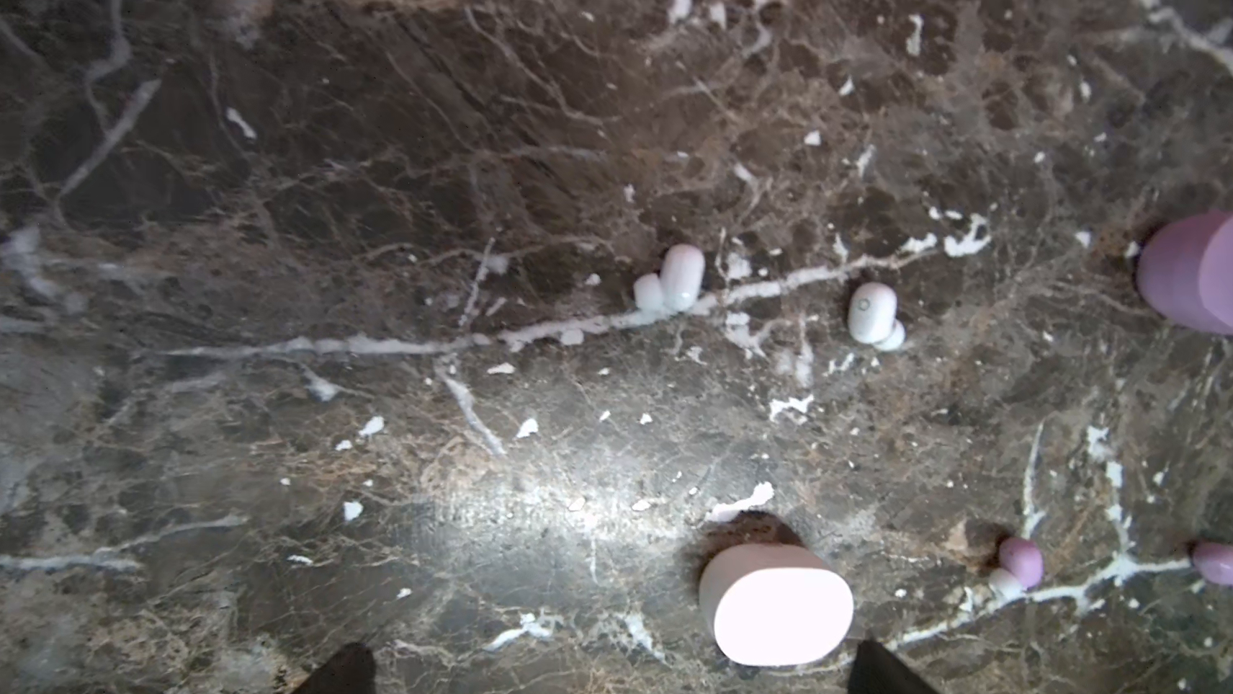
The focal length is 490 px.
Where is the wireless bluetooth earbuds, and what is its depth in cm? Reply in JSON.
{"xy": [872, 314], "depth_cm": 18.4}
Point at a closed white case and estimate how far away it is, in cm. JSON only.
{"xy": [778, 606], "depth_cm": 18.9}
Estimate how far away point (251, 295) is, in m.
0.159
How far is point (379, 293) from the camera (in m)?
0.165
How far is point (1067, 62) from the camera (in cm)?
19.0
